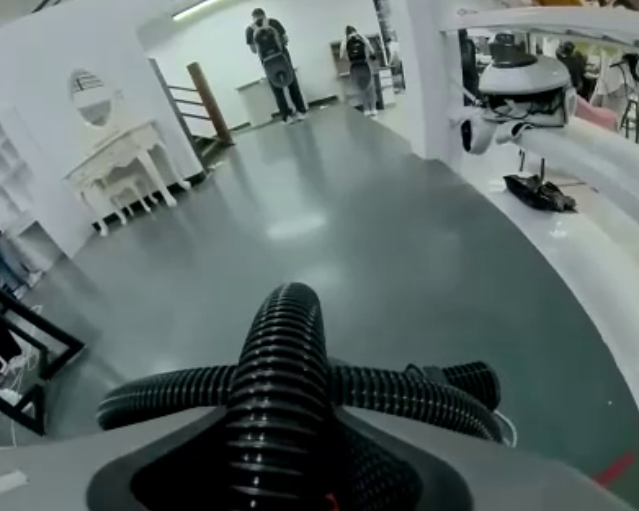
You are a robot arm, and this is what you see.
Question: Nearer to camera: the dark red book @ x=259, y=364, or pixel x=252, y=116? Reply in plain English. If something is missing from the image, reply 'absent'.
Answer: absent

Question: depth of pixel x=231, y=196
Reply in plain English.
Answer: Pixel x=231, y=196 sits 1.74 metres from the camera.

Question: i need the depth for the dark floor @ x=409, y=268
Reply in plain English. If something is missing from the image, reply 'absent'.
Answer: The dark floor @ x=409, y=268 has a depth from the camera of 0.82 metres.

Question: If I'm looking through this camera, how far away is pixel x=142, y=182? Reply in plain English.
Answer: The distance from the camera to pixel x=142, y=182 is 2.03 metres.

